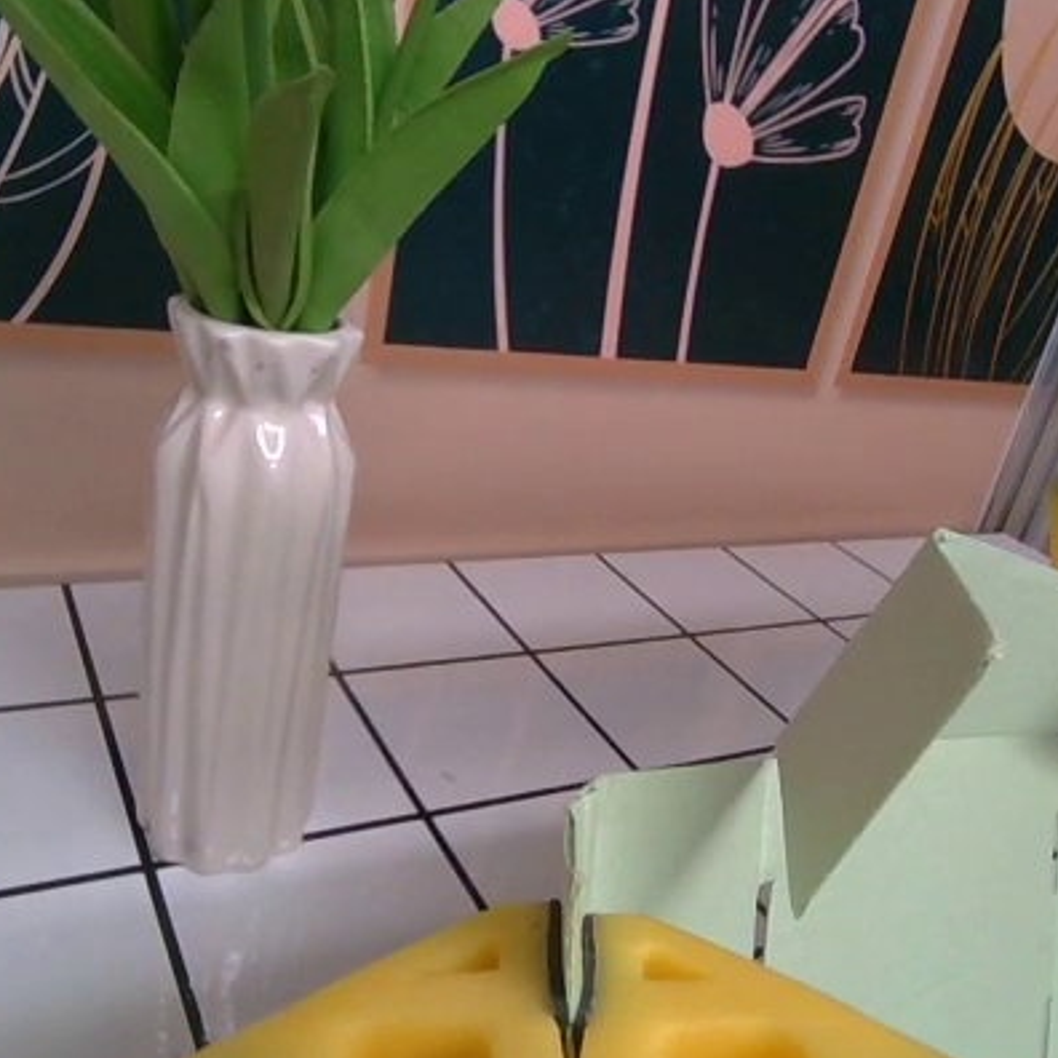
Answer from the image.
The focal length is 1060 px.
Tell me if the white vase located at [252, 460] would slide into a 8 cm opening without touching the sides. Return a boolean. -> true
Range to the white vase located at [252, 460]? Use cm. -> roughly 28.7 cm
